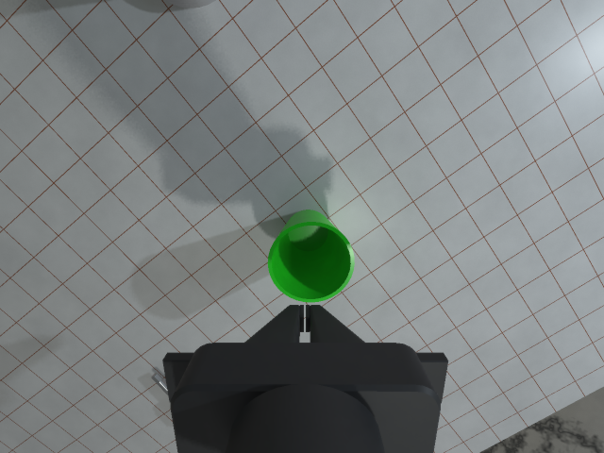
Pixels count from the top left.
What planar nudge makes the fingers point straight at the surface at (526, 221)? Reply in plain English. The in-plane displacement between the gripper axis and the surface at (526, 221) amounts to 23.6 cm to the right and 1.7 cm up.
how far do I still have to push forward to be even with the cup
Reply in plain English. Counting only the direction the gripper points, the cup is ahead of the jaw tips by 12.2 cm.
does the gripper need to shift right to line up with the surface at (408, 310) Yep.
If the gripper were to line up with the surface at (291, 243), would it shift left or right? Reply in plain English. Relative to the gripper, the surface at (291, 243) is on the left.
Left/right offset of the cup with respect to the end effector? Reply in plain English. The sideways correction needed to align the end effector with the cup is 0.6 cm to the right.
